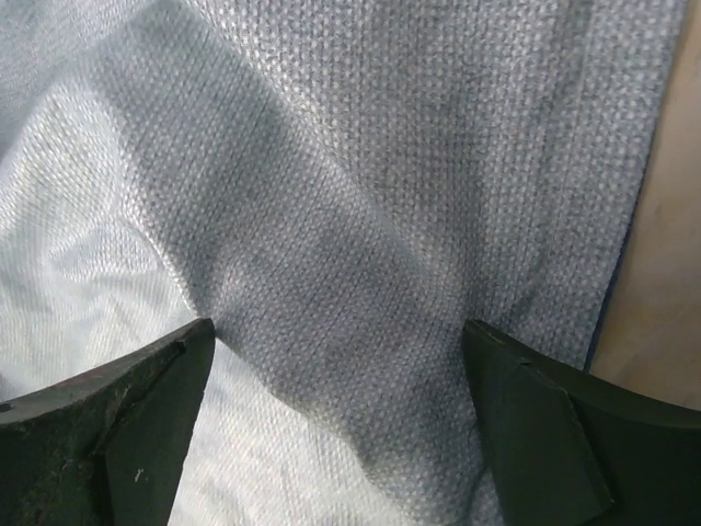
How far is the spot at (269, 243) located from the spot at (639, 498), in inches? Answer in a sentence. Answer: The spot at (639, 498) lies at a distance from the spot at (269, 243) of about 4.3 in.
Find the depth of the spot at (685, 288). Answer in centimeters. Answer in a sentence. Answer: The spot at (685, 288) sits 11.6 cm from the camera.
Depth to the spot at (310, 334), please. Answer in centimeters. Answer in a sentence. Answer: Looking through the camera, the spot at (310, 334) is about 13.4 cm away.
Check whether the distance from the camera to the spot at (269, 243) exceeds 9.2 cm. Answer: Yes
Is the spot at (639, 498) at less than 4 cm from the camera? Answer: No
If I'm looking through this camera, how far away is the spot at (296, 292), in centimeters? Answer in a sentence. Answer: The camera is separated from the spot at (296, 292) by 13.6 cm.
